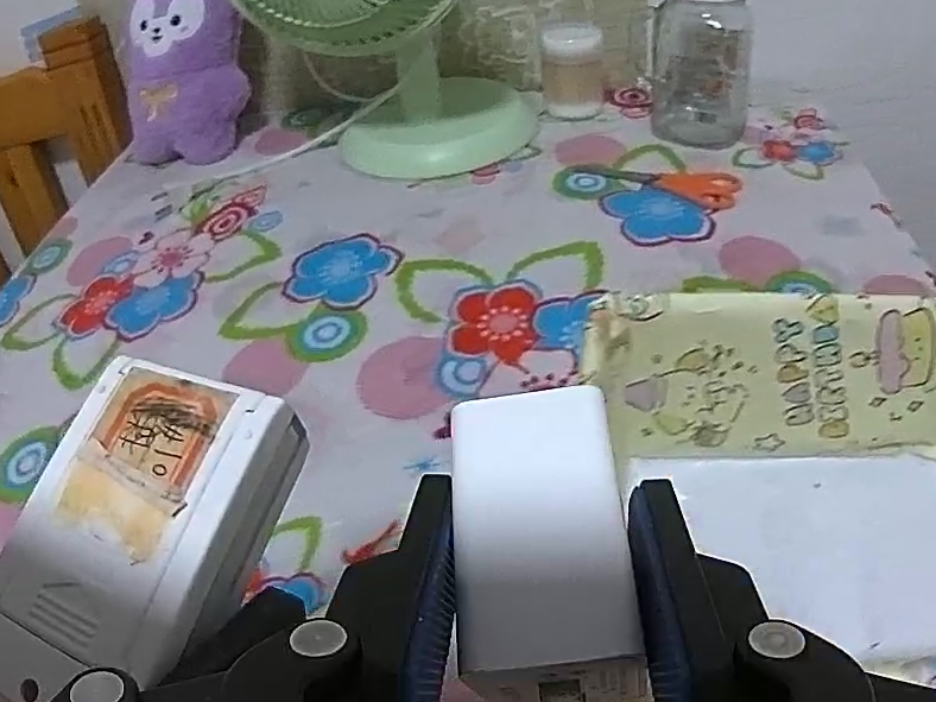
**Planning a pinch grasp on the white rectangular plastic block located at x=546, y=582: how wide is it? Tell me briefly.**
Approximately 25 mm.

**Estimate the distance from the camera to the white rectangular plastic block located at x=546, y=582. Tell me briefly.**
97 mm.

